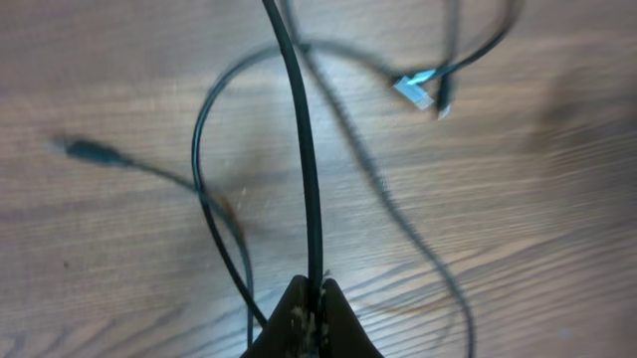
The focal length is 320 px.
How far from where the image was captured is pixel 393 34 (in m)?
0.24

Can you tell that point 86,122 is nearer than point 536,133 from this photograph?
Yes

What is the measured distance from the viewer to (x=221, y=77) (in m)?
0.23

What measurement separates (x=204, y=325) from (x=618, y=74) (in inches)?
15.39

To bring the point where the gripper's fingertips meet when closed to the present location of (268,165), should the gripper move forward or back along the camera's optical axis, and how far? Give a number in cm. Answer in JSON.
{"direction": "forward", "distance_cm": 14.2}

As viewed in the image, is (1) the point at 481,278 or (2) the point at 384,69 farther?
(1) the point at 481,278

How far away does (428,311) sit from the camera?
26.9 cm

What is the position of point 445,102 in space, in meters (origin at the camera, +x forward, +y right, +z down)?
(0.249, 0.097, -0.059)

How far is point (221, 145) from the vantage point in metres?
0.23

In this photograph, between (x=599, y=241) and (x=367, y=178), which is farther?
(x=599, y=241)

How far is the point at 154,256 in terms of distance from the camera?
23.4 cm

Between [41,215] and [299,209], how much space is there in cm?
17.8

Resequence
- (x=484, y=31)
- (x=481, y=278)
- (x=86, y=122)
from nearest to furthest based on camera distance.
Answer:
1. (x=86, y=122)
2. (x=484, y=31)
3. (x=481, y=278)

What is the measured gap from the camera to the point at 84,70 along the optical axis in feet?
0.70

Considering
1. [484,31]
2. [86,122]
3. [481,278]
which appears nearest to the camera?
[86,122]

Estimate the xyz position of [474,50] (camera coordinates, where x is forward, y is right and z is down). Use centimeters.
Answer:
(24.7, 11.9, -10.0)

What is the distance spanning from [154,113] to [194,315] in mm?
151

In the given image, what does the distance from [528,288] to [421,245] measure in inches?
4.32

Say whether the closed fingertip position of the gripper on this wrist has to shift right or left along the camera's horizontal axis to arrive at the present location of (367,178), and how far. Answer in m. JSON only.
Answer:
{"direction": "right", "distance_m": 0.038}

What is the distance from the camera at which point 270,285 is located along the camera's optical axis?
0.25 m

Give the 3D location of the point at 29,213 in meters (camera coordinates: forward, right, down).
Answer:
(0.219, -0.199, 0.023)

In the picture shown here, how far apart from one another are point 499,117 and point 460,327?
179 millimetres

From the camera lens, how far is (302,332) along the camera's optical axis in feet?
0.22

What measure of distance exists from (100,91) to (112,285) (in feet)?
0.45

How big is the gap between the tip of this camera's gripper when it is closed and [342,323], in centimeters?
3.1

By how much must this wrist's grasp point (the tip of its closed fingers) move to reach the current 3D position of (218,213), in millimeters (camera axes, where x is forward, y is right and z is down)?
(141, -73, -9)

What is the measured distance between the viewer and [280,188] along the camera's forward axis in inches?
9.46
